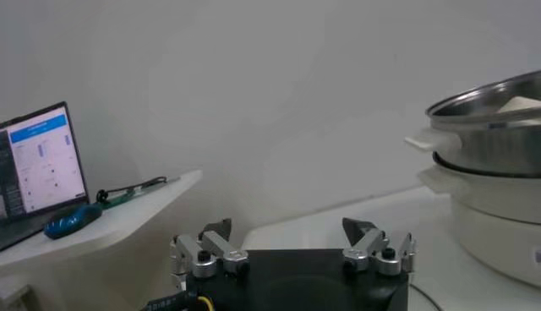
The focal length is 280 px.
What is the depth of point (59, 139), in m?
0.656
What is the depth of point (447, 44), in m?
0.618
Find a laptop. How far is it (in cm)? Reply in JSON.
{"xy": [42, 178], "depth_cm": 66.7}
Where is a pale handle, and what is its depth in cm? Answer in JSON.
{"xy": [431, 140], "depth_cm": 36.2}
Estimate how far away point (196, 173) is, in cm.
66.2
